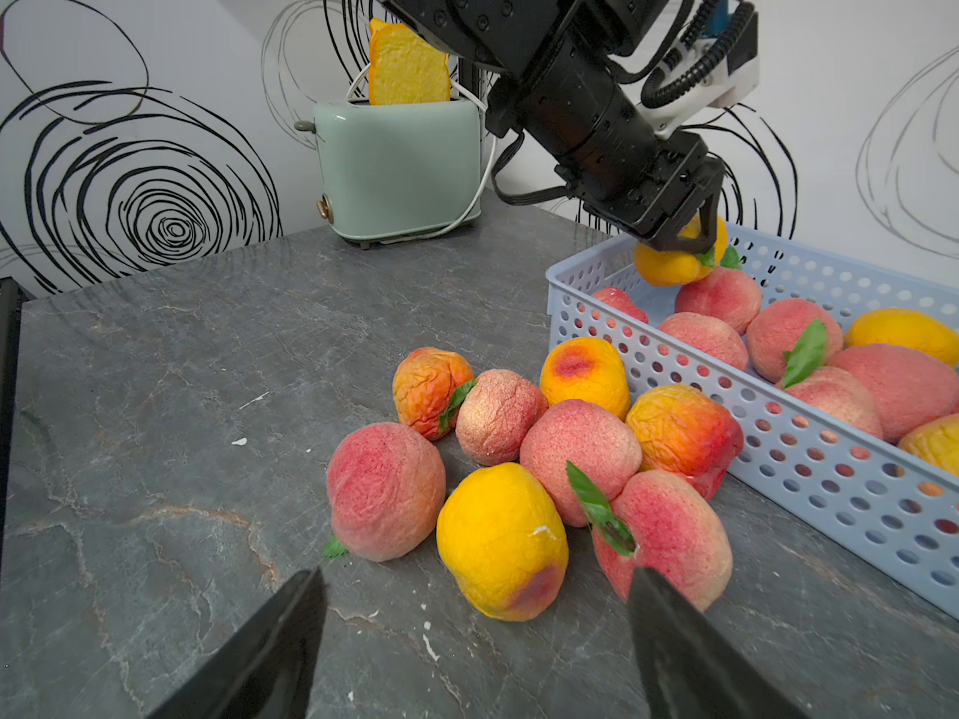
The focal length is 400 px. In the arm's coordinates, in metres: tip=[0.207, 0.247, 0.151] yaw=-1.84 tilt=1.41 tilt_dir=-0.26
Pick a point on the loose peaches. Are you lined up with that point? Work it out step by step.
Loose peaches: pixel (580, 457)
Spot straight below the gripper: below the picture
Error right in the picture ≈ 0.055 m
Error up in the picture ≈ 0.105 m
Picture right, in the arm's axes = (cos(yaw), sin(yaw)) = (cos(-1.84), sin(-1.84)) = (-0.266, -0.964)
Picture up, in the arm's axes = (-sin(yaw), cos(yaw)) = (0.964, -0.266)
Move = error right * picture right + error up * picture up = 0.055 * (-0.266, -0.964) + 0.105 * (0.964, -0.266) = (0.087, -0.081) m
Goal = tip + move = (0.207, 0.247) + (0.087, -0.081) = (0.294, 0.166) m
Distance to move = sqrt(0.087^2 + (-0.081)^2) = 0.119 m
Lined up (within 0.02 m)? 0.119 >= 0.02, so no
